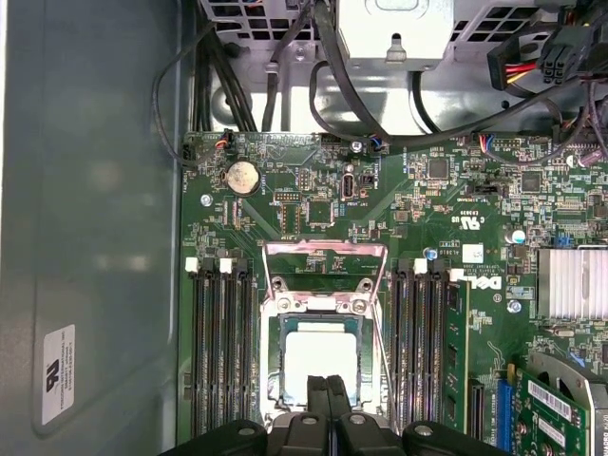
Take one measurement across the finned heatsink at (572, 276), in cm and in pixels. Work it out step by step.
True span ≈ 4.2 cm
Endpoints: (572, 249), (572, 318)
Apparent span = 318 − 249 = 69 px
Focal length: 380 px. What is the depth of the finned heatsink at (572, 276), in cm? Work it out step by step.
Depth = focal length × true span / apparent span = 380 × 4.2 / 69 = 23.1 cm
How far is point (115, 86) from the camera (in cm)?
16.3
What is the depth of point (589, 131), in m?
0.23
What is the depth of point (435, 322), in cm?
23.1
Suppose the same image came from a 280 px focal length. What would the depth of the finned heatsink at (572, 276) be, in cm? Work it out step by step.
Depth = focal length × true span / apparent span = 280 × 4.2 / 69 = 17.0 cm
